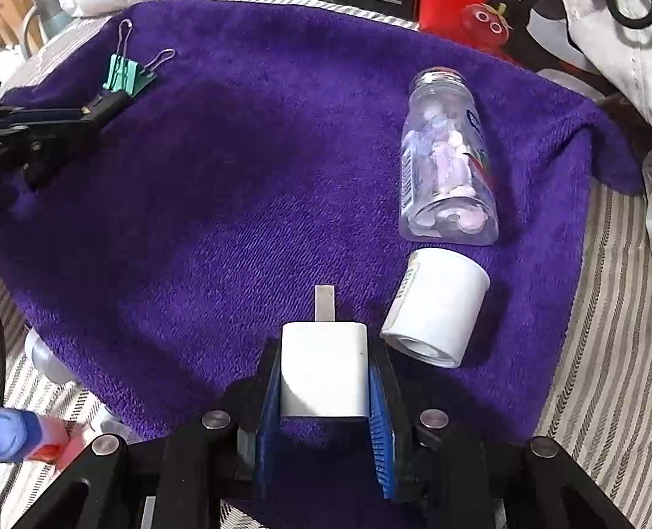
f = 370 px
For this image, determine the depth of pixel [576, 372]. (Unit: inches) 4.8
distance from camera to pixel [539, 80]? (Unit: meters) 0.137
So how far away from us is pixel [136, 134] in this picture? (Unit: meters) 0.185
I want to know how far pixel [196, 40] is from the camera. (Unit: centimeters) 20.9
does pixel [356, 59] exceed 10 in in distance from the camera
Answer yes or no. No
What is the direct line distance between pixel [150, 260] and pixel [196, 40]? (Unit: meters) 0.166
